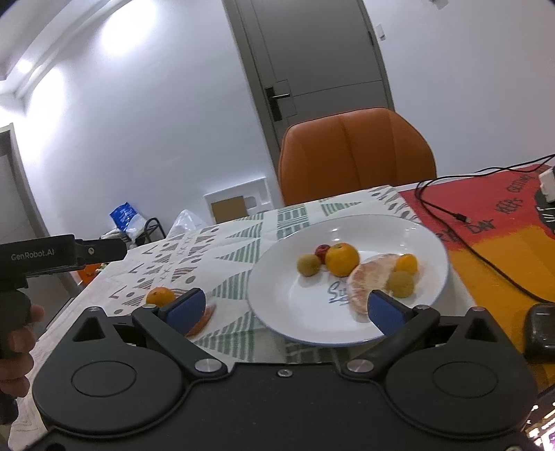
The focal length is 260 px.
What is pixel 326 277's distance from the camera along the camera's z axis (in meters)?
0.288

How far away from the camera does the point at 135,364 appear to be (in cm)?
5.0

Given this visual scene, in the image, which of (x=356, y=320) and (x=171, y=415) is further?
(x=356, y=320)

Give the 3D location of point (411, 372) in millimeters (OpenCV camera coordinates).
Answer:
(30, 34, 50)

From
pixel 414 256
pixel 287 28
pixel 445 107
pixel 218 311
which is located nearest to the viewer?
pixel 414 256

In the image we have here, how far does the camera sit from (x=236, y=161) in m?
1.672

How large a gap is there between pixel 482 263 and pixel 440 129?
1048 mm

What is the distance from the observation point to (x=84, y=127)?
154.7 cm

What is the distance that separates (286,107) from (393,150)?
1014 mm

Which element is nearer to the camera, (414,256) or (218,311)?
(414,256)

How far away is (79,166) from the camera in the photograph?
168.3cm

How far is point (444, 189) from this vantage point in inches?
16.82

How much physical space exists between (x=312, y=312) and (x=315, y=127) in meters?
0.626

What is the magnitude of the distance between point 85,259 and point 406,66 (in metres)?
1.516

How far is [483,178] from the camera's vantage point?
1.368ft

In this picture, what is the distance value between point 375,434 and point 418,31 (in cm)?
132.6

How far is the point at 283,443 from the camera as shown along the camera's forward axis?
0.034 m

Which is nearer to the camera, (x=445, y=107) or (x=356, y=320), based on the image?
(x=356, y=320)

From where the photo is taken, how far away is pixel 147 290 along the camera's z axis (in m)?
0.367

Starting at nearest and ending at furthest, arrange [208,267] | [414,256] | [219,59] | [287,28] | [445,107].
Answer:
[414,256]
[208,267]
[445,107]
[287,28]
[219,59]

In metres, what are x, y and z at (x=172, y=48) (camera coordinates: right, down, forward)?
(-0.776, -1.241, 1.331)

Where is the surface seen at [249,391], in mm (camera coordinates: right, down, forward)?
(-8, 35, 48)

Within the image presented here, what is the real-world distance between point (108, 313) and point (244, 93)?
152.7 cm
